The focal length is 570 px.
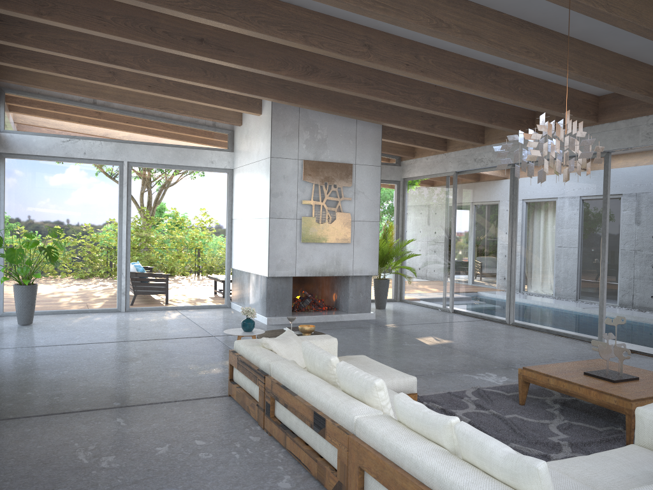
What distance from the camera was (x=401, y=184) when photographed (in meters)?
12.5

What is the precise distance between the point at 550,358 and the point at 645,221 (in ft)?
21.4

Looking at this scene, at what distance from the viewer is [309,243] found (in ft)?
30.7

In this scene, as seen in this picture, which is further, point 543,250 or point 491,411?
point 543,250

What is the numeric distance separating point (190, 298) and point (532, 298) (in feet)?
20.0

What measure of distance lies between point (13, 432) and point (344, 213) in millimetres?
6312

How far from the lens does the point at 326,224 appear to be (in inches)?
371

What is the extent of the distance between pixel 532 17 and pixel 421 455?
482 centimetres

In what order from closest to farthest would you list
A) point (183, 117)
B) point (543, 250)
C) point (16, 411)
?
point (16, 411), point (543, 250), point (183, 117)

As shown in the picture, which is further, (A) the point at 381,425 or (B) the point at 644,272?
(B) the point at 644,272

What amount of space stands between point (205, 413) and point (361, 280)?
5.58 m

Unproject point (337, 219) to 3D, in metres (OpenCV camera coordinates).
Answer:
(0.19, -0.42, 9.51)

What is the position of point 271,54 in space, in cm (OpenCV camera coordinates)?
(-69, -238, 709)

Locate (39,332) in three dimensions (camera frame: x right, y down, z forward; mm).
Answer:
(-4041, 1233, 7955)

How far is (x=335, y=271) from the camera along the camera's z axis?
377 inches

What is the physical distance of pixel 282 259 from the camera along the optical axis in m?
9.15

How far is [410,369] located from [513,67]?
4.01 m

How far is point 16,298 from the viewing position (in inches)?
331

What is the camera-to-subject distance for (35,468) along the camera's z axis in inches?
138

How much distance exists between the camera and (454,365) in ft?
21.6

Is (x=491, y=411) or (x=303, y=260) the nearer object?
(x=491, y=411)

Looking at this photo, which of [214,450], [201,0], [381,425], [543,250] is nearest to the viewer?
[381,425]

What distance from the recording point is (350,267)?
9.69m
